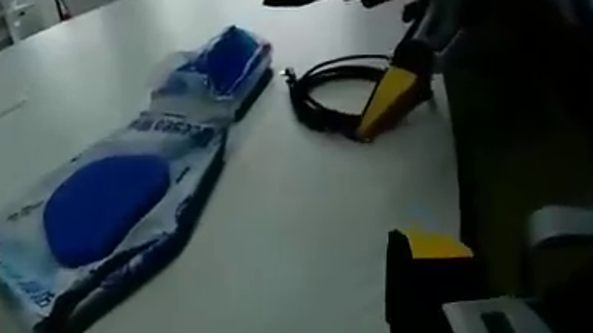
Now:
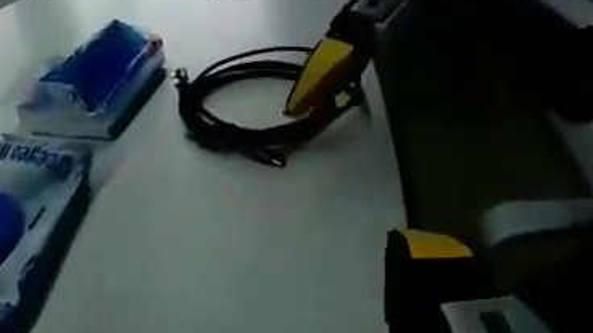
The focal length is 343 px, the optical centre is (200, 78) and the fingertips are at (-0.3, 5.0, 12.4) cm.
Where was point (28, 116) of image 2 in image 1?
[160, 100]
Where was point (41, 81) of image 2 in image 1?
[177, 71]
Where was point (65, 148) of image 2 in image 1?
[205, 123]
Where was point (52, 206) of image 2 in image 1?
[196, 166]
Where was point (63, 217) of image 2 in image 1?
[207, 174]
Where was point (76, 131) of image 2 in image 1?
[205, 113]
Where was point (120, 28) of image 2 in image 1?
[236, 32]
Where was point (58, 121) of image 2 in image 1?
[190, 104]
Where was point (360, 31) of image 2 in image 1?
[421, 60]
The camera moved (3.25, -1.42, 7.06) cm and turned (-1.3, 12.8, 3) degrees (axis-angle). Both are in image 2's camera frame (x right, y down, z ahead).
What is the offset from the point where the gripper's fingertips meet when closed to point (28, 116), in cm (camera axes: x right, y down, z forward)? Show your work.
Match in image 1: (160, 100)
Lens distortion: too large to triangulate
Depth by eye ≈ 27.7 cm
Right of the camera ≈ -15.4 cm
Down from the camera ≈ 3.4 cm
From the fingertips = (right, down, depth) − fingertips = (-15.4, 3.4, 27.7) − (-0.3, 5.0, 12.4) = (-15.1, -1.6, 15.3) cm
Between the fingers? no
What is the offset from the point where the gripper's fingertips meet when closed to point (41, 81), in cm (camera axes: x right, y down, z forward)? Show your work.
Match in image 1: (177, 71)
Lens distortion: too large to triangulate
Depth by eye ≈ 25.9 cm
Right of the camera ≈ -13.1 cm
Down from the camera ≈ 0.2 cm
From the fingertips = (right, down, depth) − fingertips = (-13.1, 0.2, 25.9) − (-0.3, 5.0, 12.4) = (-12.8, -4.8, 13.5) cm
Between the fingers? no
